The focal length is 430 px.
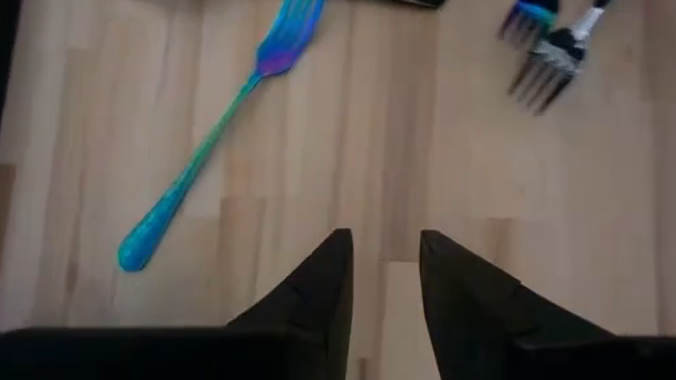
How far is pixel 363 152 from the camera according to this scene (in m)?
0.242

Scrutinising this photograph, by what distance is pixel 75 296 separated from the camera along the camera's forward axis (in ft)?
0.858

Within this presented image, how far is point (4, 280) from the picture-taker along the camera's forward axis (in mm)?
271

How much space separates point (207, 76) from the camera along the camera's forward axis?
26.4 centimetres

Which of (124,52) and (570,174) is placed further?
(124,52)

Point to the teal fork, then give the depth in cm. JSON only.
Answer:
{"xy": [182, 187], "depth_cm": 25.6}

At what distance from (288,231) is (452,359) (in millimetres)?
168

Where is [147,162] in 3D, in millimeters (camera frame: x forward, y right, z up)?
(264, -115, 17)

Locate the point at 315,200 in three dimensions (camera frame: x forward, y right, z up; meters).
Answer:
(0.243, -0.012, -0.006)

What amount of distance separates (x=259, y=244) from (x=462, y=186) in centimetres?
11.7

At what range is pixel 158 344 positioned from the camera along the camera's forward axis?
3.6 centimetres

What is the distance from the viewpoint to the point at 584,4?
22.9cm

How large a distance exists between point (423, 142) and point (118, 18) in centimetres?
21.1

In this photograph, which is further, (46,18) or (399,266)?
(46,18)

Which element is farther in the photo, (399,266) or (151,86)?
(151,86)

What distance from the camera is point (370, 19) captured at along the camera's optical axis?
9.83 inches

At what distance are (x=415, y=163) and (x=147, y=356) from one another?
0.210 m

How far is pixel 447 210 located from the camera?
9.06 inches
